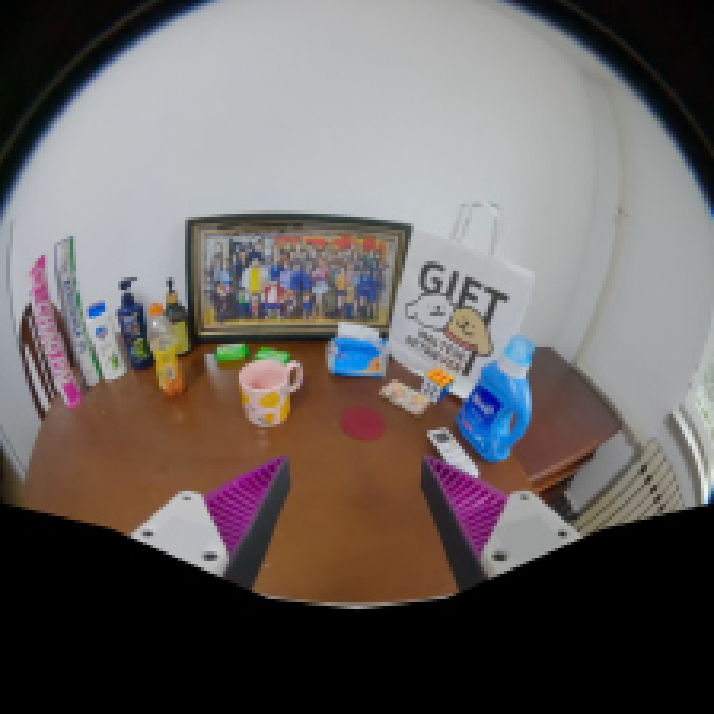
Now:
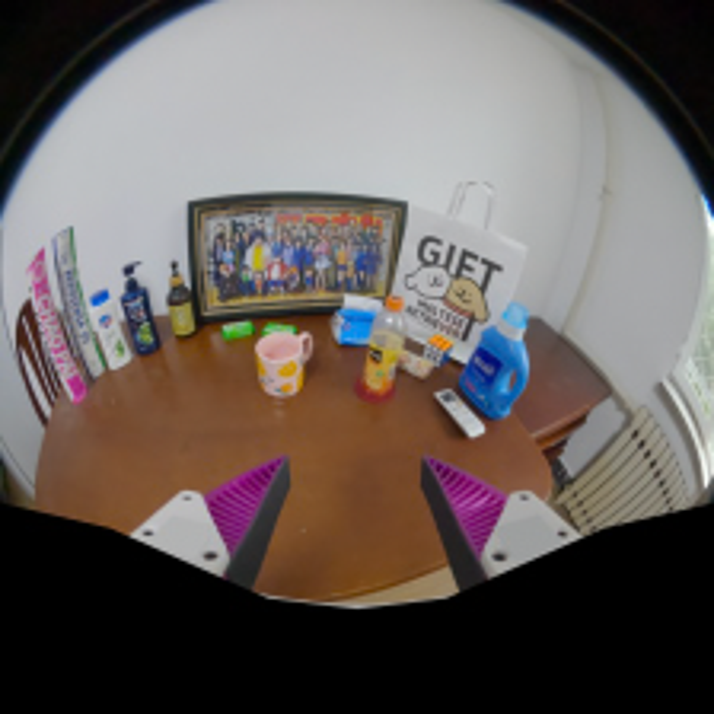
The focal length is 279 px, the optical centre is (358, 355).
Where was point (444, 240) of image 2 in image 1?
[447, 267]
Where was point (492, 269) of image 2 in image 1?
[497, 298]
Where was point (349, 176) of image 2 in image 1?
[351, 197]
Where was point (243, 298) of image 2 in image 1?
[240, 319]
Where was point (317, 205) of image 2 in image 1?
[316, 227]
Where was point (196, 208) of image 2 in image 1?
[194, 226]
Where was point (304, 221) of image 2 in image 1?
[303, 243]
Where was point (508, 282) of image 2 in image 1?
[514, 312]
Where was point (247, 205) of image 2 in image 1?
[245, 225]
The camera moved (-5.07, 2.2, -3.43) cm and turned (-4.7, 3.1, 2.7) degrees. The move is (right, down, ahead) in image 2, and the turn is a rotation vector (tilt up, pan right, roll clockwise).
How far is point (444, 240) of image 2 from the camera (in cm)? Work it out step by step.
In image 1: (447, 267)
Lens distortion: too large to triangulate
Depth ≈ 60.8 cm
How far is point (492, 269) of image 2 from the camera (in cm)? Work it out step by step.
In image 1: (497, 298)
Lens distortion: too large to triangulate
Depth ≈ 56.4 cm
